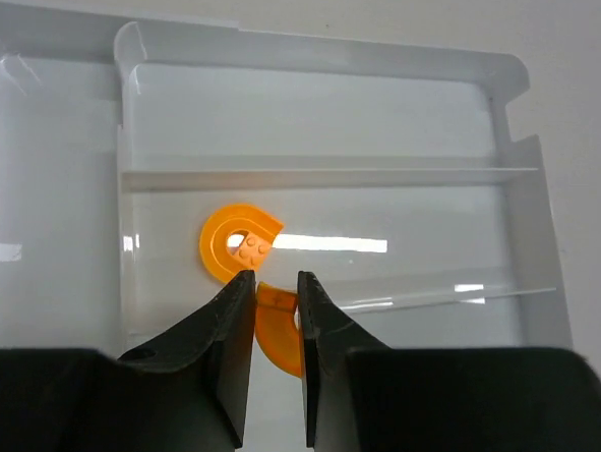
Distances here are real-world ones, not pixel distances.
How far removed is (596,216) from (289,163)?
0.25 metres

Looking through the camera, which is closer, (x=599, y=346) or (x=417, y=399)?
(x=417, y=399)

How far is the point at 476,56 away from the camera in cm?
26.8

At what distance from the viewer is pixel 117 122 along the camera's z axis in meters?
0.23

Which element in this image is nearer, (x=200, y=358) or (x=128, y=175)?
(x=200, y=358)

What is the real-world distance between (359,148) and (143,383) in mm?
240

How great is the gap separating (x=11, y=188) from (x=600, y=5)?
1.552 ft

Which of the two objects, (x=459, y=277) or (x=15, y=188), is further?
(x=459, y=277)

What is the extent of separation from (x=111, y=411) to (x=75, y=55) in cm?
24.9

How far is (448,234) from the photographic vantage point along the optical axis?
27.4 cm

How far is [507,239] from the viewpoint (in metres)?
0.29

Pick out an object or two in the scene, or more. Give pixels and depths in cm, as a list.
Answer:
- curved orange lego (277,328): 14.6 cm
- round orange lego (237,244): 22.9 cm

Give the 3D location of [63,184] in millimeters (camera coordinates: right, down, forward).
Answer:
(-131, -23, 218)

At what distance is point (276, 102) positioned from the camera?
0.26m

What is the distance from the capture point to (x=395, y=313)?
0.26m

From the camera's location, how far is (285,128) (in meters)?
0.26

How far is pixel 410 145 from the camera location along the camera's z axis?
0.907 feet

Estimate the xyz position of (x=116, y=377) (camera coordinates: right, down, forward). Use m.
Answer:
(-0.018, 0.015, 0.038)
